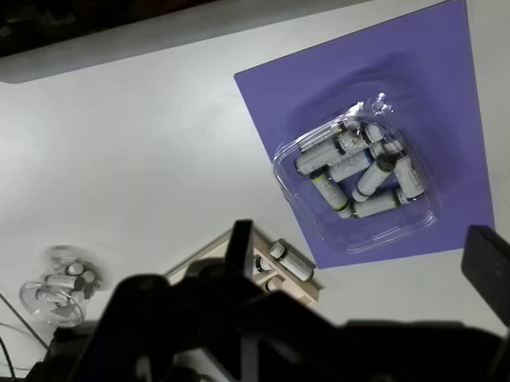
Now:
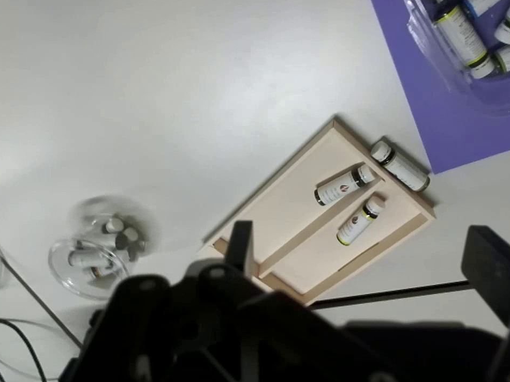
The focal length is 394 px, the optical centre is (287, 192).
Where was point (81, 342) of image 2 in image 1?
[47, 343]
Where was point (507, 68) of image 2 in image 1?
[360, 216]
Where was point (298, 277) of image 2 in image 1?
hidden
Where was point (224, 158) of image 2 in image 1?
[162, 235]
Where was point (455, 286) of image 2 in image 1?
hidden
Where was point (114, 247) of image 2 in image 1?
[72, 288]
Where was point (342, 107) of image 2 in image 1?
[249, 216]
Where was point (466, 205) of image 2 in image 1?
[344, 292]
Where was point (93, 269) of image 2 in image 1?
[55, 302]
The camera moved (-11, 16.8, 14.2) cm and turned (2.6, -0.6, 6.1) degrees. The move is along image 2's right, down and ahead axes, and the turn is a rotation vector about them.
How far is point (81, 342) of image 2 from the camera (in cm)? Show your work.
Match in image 1: (47, 343)
Lens distortion: small
Without the rotation = (47, 343) rotated by (-2.6, 0.6, -6.1) degrees = (66, 388)
Parallax in y = 388 - 342 = 46 px
Pixels from centre = 388 - 192 = 196 px
Depth = (focal length × move down - pixels from centre × move ahead) / parallax = (394 × 16.8 - 196 × 14.2) / 46 = (6619.2 - 2783.2) / 46 = 3836 / 46 = 83.4 cm
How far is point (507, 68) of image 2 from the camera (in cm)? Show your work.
Match in image 1: (360, 216)
Lens distortion: small
Without the rotation = (360, 216) rotated by (-2.6, 0.6, -6.1) degrees = (368, 226)
Parallax in y = 226 - 68 = 158 px
Pixels from centre = 226 - 192 = 34 px
Depth = (focal length × move down - pixels from centre × move ahead) / parallax = (394 × 16.8 - 34 × 14.2) / 158 = (6619.2 - 482.8) / 158 = 6136.4 / 158 = 38.8 cm
